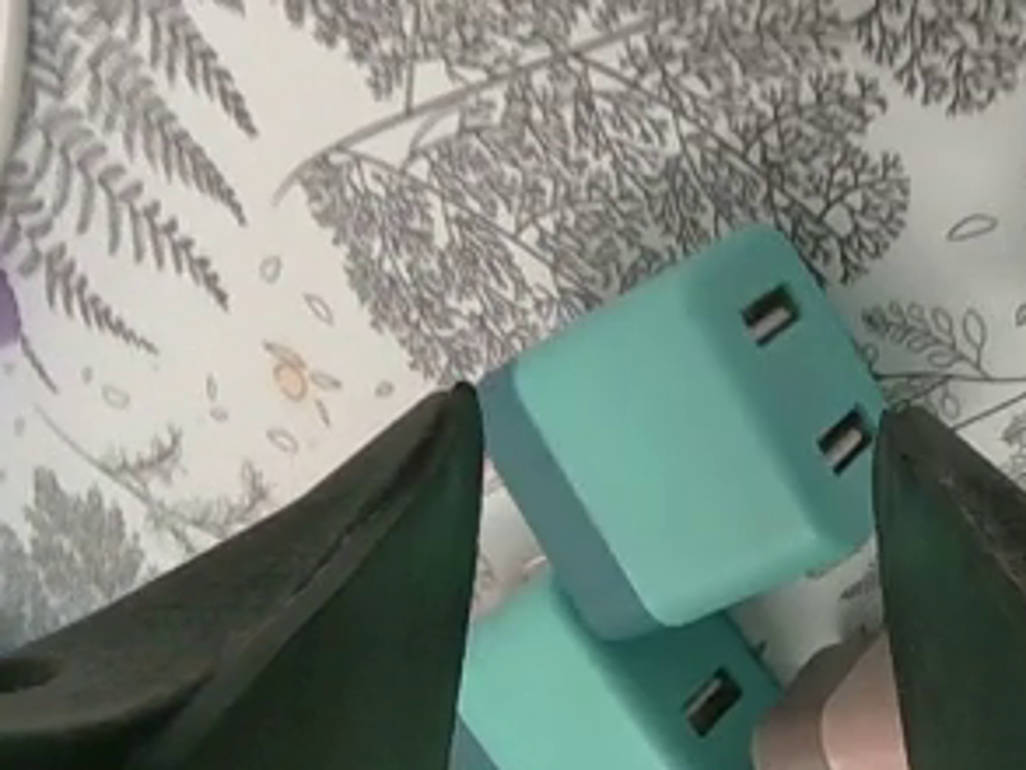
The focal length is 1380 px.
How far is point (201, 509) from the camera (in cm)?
28.1
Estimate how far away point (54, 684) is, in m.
0.07
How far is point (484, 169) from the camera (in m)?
0.21
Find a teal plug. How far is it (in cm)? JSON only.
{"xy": [681, 442], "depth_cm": 16.6}
